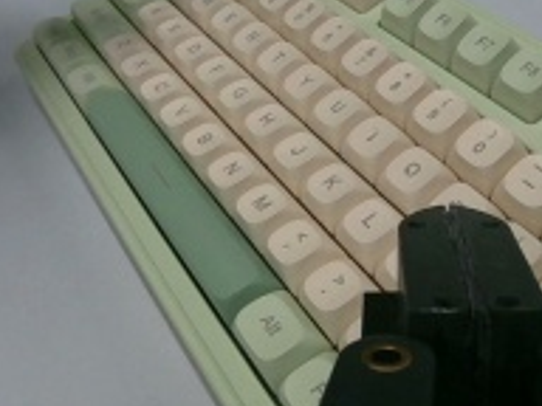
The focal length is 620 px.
The actual distance between the spot at (359, 229) and the spot at (410, 69) is close to 5.9 cm.
Of the spot at (261, 379) and the spot at (447, 300), the more remote from the camera is the spot at (261, 379).
The spot at (447, 300) lies at a distance from the spot at (179, 1) of about 22.4 cm.
Between the spot at (69, 320) and the spot at (410, 69), the more distant from the lens is the spot at (69, 320).
